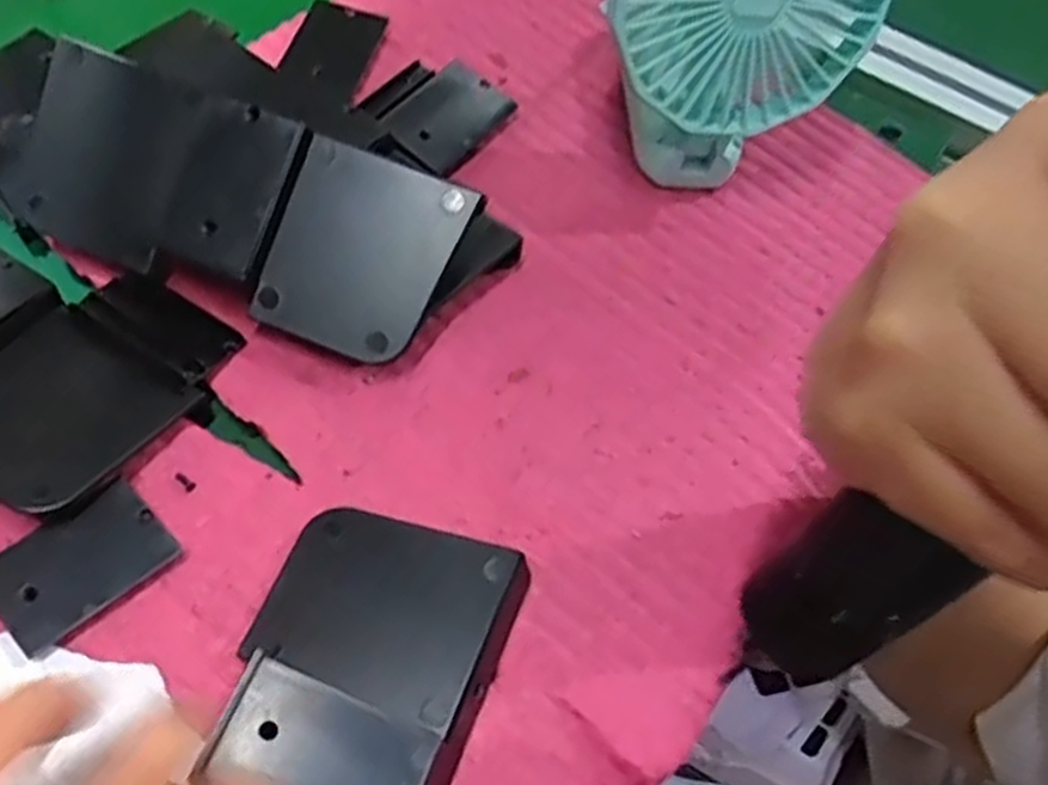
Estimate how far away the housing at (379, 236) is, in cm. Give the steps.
Endpoints: (399, 163), (327, 349)
Real span ≈ 7.1 cm
Span in pixels = √((399 - 327)² + (349 - 163)²) = 199 px
Focal length ≈ 940 px
Depth = focal length · real span / span in pixels = 940 · 7.1 / 199 = 33.5 cm
